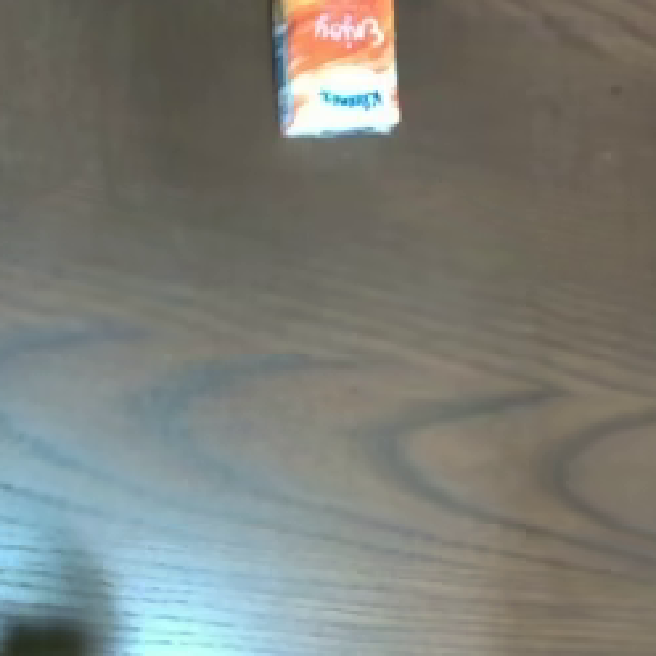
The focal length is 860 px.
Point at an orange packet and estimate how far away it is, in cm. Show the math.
Pixel: (337, 59)
Opposite edges: (276, 52), (392, 47)
Span in pixels = √((392 − 276)² + (52 − 47)²) = 116 px
Physical span ≈ 5.3 cm
Depth = focal length × physical span ÷ span in pixels = 860 × 5.3 ÷ 116 = 39.3 cm
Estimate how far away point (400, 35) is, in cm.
43.1
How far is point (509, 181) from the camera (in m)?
0.447
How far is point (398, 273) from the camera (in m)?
0.433
